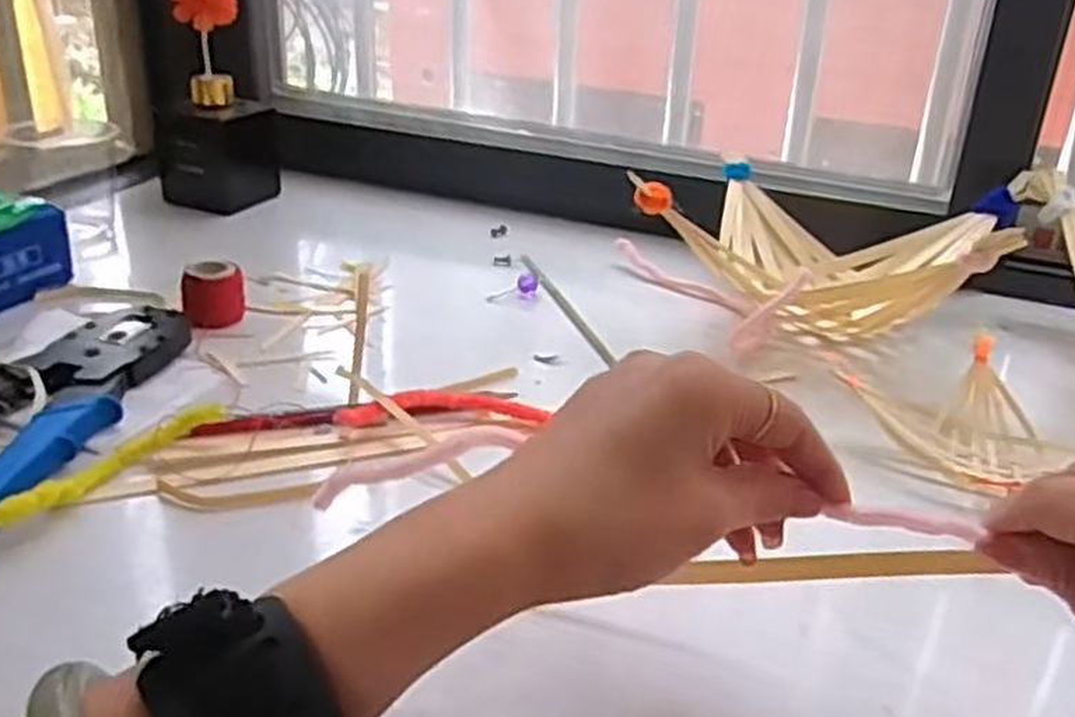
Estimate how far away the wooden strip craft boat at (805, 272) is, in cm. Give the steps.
Opposite edges: (626, 174), (1012, 253)
Real size: about 25.3 cm
Size in pixels = sqrt((1012 - 626)^2 + (253 - 174)^2) = 394 px
Focal length: about 940 px
Depth = focal length * real size / size in pixels = 940 * 25.3 / 394 = 60.4 cm
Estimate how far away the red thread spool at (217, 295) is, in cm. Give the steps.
Opposite edges: (211, 260), (211, 330)
Real size: about 4.2 cm
Size in pixels = 330 - 260 = 70 px
Depth = focal length * real size / size in pixels = 940 * 4.2 / 70 = 56.4 cm
